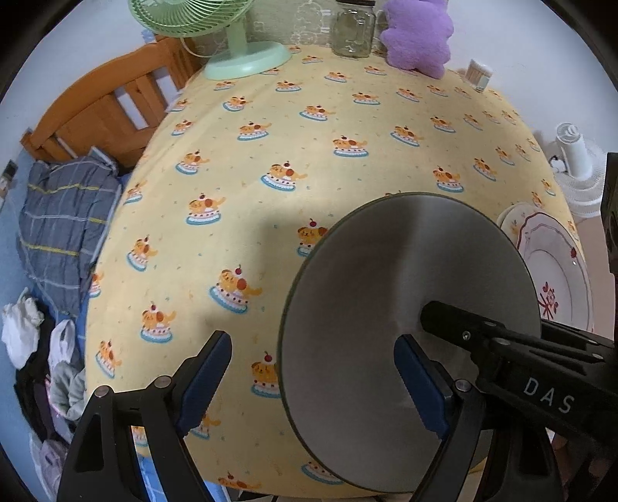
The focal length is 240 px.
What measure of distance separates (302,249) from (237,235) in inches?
2.34

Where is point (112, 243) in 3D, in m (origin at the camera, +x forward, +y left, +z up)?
(0.200, 0.229, 0.029)

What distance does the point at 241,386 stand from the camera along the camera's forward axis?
16.4 cm

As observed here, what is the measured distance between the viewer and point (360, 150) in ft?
0.761

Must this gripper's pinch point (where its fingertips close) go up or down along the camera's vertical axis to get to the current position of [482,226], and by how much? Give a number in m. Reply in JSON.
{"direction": "up", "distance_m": 0.055}

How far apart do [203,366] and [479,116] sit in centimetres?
50.0

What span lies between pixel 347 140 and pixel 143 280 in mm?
260

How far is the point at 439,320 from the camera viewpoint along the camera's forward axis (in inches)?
4.54

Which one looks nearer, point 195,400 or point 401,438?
point 195,400

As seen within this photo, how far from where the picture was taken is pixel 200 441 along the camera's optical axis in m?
0.146

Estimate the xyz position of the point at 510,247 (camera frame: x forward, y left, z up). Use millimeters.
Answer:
(86, -97, 11)

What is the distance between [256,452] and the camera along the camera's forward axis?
145 mm

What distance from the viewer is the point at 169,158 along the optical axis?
0.235 m

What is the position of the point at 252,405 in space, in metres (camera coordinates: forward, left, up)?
(0.159, 0.046, -0.106)

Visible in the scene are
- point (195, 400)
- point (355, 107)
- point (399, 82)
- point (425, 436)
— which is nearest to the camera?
point (195, 400)

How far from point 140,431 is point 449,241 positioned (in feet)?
0.964

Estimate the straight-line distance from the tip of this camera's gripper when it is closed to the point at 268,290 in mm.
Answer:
68

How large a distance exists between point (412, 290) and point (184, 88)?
0.627 meters

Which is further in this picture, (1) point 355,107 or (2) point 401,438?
(1) point 355,107

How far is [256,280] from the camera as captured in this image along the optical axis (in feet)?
0.622

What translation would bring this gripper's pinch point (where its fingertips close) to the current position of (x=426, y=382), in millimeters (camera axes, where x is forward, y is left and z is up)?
(-56, -44, -8)

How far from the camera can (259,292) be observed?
0.187m

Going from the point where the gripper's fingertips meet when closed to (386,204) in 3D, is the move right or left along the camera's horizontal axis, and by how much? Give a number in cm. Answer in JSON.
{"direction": "right", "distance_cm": 3.1}

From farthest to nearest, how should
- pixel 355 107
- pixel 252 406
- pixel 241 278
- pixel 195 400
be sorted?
pixel 355 107
pixel 241 278
pixel 252 406
pixel 195 400

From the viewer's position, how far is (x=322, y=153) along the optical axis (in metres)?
0.230

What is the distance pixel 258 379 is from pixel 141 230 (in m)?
0.194

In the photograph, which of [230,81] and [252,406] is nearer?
[252,406]
